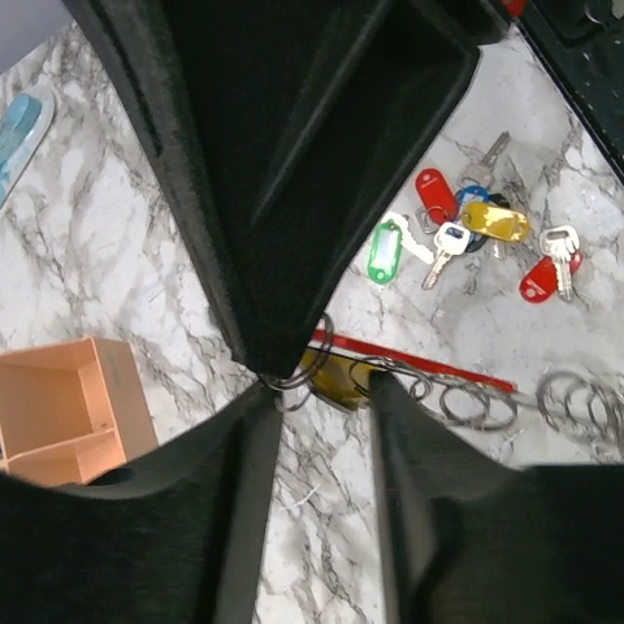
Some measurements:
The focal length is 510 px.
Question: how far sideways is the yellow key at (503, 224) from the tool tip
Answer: right 4.6 inches

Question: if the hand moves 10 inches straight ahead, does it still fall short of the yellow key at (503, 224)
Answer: no

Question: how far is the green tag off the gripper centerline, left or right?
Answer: right 1.4 inches

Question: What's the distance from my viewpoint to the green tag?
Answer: around 15.5 inches

